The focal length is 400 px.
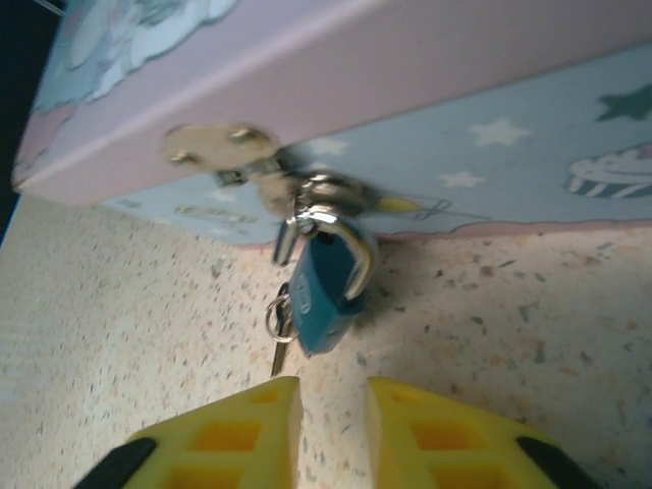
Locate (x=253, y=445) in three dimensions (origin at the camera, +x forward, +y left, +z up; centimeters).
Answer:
(6.8, 1.3, -3.4)

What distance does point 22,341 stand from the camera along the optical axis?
1.045 feet

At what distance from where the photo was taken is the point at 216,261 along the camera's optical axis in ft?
0.548

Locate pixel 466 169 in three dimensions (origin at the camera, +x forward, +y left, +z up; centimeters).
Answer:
(6.1, -2.1, 1.2)

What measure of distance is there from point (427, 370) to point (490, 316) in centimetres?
2.0

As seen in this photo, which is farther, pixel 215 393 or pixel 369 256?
pixel 215 393

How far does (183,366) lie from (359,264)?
0.114m

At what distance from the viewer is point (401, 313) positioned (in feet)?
0.344

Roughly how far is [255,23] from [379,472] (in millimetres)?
78

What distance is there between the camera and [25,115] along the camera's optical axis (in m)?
0.530

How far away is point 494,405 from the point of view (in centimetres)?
8.5

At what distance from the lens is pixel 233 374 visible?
0.142 meters

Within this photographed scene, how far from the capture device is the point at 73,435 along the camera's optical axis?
0.213m

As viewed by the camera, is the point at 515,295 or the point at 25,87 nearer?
the point at 515,295

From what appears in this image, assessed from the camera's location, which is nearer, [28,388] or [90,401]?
[90,401]

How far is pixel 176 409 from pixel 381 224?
0.393 ft

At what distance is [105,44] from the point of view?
77 mm

